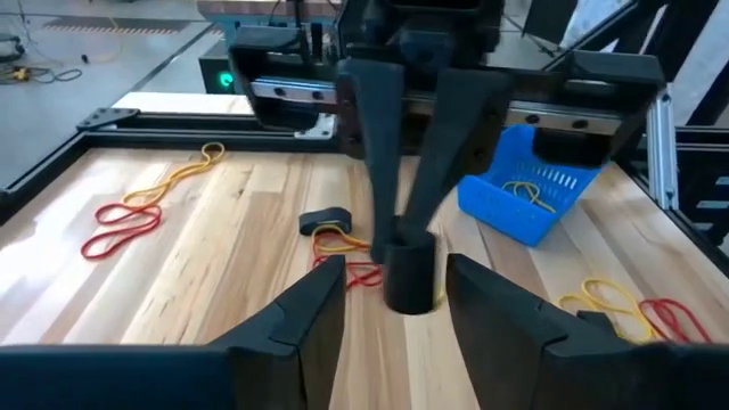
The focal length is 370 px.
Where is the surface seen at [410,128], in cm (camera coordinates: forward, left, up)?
(17.8, -2.1, 3.8)

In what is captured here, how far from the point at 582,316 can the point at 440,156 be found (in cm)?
24.1

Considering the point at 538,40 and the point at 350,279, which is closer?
the point at 350,279

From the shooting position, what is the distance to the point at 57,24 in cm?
380.7

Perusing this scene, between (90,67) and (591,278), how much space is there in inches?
151.69

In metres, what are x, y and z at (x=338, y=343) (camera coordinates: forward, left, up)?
(0.090, 0.007, -0.033)

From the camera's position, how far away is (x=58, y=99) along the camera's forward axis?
2.547 metres

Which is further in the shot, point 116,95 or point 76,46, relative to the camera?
point 76,46

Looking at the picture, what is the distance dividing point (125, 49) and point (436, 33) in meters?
4.156

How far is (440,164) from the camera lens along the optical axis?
140mm

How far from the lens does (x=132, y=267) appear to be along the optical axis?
1.120 ft

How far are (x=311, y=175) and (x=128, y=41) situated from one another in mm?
4103

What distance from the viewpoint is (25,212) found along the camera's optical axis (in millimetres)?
393

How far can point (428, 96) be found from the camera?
0.552ft

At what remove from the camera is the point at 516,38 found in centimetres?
366.7

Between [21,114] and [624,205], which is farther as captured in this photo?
[21,114]

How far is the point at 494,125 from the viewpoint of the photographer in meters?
0.154

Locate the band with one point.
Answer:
(411, 273)
